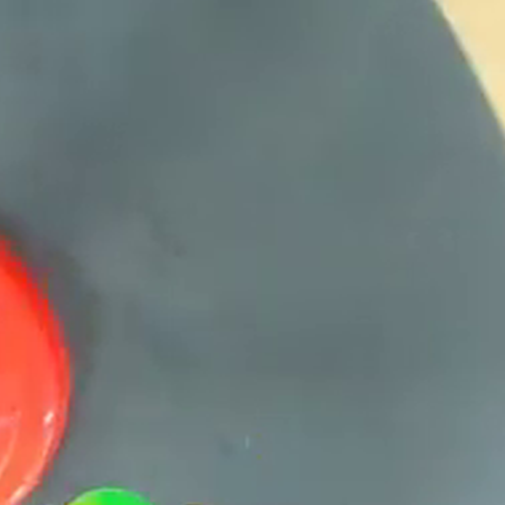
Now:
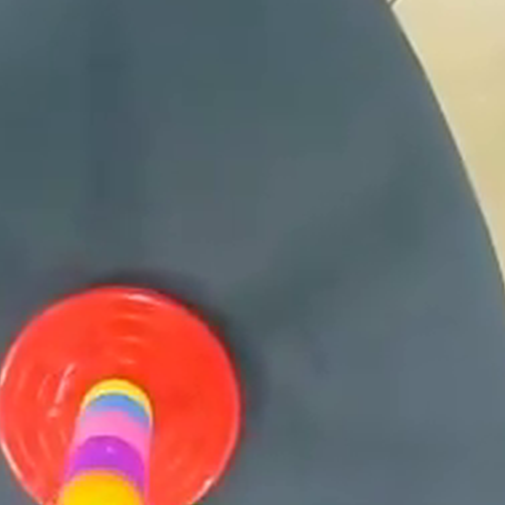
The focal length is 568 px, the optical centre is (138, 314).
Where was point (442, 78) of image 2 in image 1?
out of view
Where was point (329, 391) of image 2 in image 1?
[202, 281]
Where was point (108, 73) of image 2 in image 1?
out of view
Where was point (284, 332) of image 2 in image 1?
[105, 206]
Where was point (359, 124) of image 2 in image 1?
out of view
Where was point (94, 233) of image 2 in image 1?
out of view
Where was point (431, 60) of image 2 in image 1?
out of view
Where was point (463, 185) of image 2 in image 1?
out of view
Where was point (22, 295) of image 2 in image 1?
out of view
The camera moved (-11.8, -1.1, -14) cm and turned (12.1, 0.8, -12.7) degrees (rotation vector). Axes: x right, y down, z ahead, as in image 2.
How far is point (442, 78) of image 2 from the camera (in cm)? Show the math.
Match in image 1: out of view, so can't triangulate
Depth by eye ≈ 110.6 cm
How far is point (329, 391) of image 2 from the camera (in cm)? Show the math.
Match in image 1: (202, 281)
Lens distortion: too large to triangulate
Depth by eye ≈ 39.8 cm
